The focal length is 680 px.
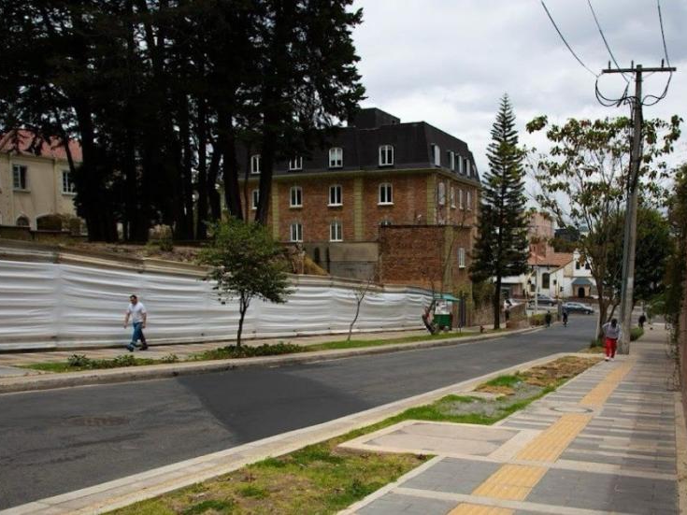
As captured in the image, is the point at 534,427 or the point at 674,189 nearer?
the point at 534,427

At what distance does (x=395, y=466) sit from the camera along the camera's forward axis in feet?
24.1

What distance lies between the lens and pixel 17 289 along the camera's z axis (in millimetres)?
16750

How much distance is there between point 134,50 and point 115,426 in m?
20.9

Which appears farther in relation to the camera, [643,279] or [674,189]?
[643,279]

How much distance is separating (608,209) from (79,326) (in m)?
22.3

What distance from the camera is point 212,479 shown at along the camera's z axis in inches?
264

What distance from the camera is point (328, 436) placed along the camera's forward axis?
914 centimetres

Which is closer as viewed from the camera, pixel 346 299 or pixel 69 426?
pixel 69 426

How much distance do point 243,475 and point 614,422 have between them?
6.39 m

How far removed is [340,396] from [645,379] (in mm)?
8731

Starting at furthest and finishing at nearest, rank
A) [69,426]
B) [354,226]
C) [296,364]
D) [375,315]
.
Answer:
1. [354,226]
2. [375,315]
3. [296,364]
4. [69,426]

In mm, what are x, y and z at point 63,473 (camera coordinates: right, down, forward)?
(-2786, 2154, 7030)

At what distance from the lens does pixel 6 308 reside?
16.5m

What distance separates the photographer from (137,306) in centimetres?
1860

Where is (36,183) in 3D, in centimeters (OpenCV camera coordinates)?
(-2148, -520, 4973)

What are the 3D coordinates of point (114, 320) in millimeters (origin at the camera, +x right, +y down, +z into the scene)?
(-6264, 1721, 19260)

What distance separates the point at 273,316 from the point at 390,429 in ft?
56.6

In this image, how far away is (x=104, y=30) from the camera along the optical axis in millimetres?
26164

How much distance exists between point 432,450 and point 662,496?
2.65 meters

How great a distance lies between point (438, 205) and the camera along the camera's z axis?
184ft

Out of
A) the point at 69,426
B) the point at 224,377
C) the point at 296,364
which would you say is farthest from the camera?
the point at 296,364

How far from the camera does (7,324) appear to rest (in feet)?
54.1
